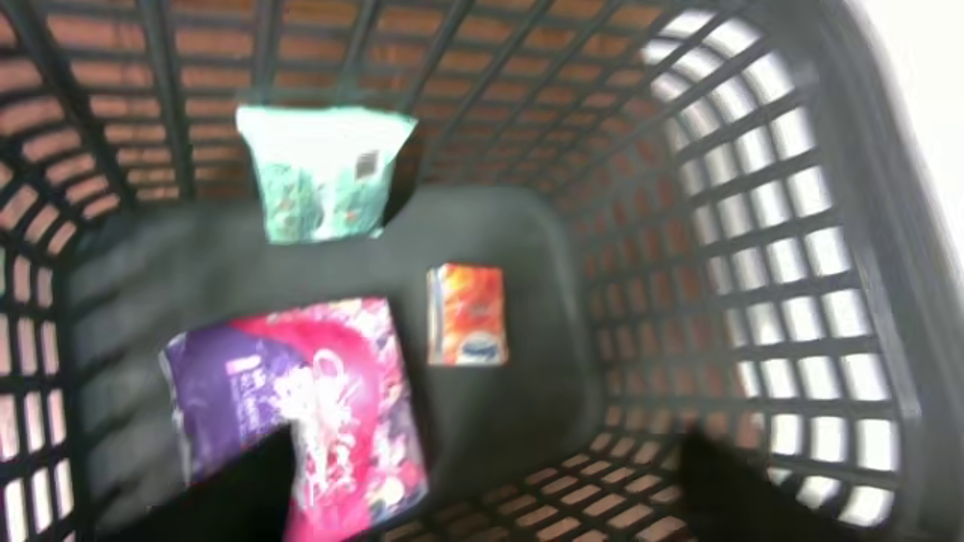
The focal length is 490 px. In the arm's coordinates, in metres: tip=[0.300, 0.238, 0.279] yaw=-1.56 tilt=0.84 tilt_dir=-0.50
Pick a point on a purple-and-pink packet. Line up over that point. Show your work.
Purple-and-pink packet: at (302, 407)
Spot straight below the gripper: (308, 412)
Offset right in the picture ≈ -0.003 m
Offset up in the picture ≈ 0.003 m
Picture right, in the arm's axes = (cos(yaw), sin(yaw)) = (cos(-1.56), sin(-1.56)) = (0.011, -1.000)
Picture up, in the arm's axes = (-sin(yaw), cos(yaw)) = (1.000, 0.011)
Move = offset right × picture right + offset up × picture up = -0.003 × (0.011, -1.000) + 0.003 × (1.000, 0.011) = (0.003, 0.003) m
Goal = tip + move = (0.300, 0.238) + (0.003, 0.003) = (0.303, 0.241) m
Distance to move = √(0.003² + 0.003²) = 0.004 m
Lined up already (within 0.02 m)? 0.004 < 0.02, so yes
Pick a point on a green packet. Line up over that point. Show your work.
Green packet: at (326, 170)
Spot straight below the gripper: (308, 412)
Offset right in the picture ≈ -0.008 m, ignoring height (the point only appears right of the landing spot because of the viewpoint)
Offset up in the picture ≈ 0.125 m
Picture right, in the arm's axes = (cos(yaw), sin(yaw)) = (cos(-1.56), sin(-1.56)) = (0.011, -1.000)
Picture up, in the arm's axes = (-sin(yaw), cos(yaw)) = (1.000, 0.011)
Move = offset right × picture right + offset up × picture up = -0.008 × (0.011, -1.000) + 0.125 × (1.000, 0.011) = (0.125, 0.009) m
Goal = tip + move = (0.300, 0.238) + (0.125, 0.009) = (0.425, 0.247) m
Distance to move = √(0.125² + 0.009²) = 0.125 m
Lined up already (within 0.02 m)? 0.125 ≥ 0.02, so no
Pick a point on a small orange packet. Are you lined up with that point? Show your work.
Small orange packet: at (463, 313)
Spot straight below the gripper: (308, 412)
Offset right in the picture ≈ 0.108 m
Offset up in the picture ≈ 0.068 m
Picture right, in the arm's axes = (cos(yaw), sin(yaw)) = (cos(-1.56), sin(-1.56)) = (0.011, -1.000)
Picture up, in the arm's axes = (-sin(yaw), cos(yaw)) = (1.000, 0.011)
Move = offset right × picture right + offset up × picture up = 0.108 × (0.011, -1.000) + 0.068 × (1.000, 0.011) = (0.069, -0.107) m
Goal = tip + move = (0.300, 0.238) + (0.069, -0.107) = (0.369, 0.131) m
Distance to move = √(0.069² + (-0.107)²) = 0.127 m
Lined up (within 0.02 m)? 0.127 ≥ 0.02, so no
